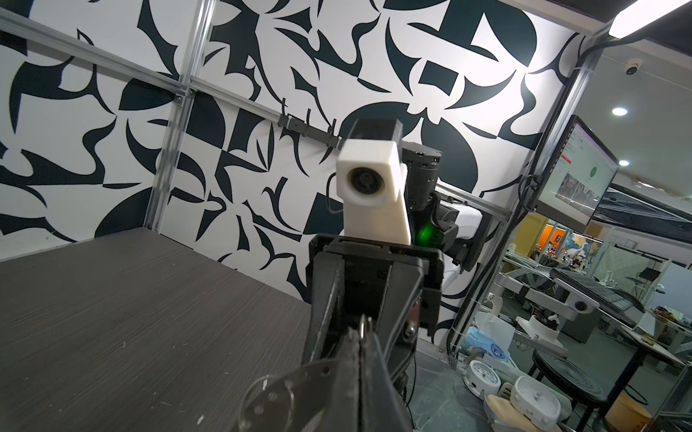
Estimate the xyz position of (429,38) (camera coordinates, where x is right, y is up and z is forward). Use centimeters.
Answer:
(23.1, 45.8, 66.2)

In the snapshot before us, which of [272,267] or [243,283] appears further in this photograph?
[272,267]

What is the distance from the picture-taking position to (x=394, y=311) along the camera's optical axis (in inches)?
5.44

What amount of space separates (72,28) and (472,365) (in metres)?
1.149

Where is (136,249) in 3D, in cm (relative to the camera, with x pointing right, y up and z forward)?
(-55.1, -8.2, 69.5)

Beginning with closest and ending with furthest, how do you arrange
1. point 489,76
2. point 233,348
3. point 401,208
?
point 401,208, point 233,348, point 489,76

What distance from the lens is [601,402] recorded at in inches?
44.69

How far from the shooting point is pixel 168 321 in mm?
533

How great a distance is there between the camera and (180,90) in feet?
2.444

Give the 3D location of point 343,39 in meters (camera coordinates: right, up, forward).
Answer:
(-0.006, 0.470, 0.697)

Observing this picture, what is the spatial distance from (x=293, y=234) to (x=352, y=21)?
60.5 cm

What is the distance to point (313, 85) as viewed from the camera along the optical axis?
2.392ft

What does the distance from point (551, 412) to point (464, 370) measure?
0.649 feet

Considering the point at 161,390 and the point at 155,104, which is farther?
the point at 155,104

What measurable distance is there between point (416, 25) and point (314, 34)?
28.8cm

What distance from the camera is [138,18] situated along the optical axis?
60.0 cm

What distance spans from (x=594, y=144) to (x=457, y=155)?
0.301m

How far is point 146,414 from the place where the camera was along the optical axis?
1.246 feet

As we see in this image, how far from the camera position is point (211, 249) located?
85.8 cm

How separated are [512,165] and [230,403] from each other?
2.674 ft

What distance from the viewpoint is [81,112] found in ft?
1.891

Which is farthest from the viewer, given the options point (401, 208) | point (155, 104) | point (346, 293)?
point (155, 104)

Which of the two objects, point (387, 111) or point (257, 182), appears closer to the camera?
point (387, 111)
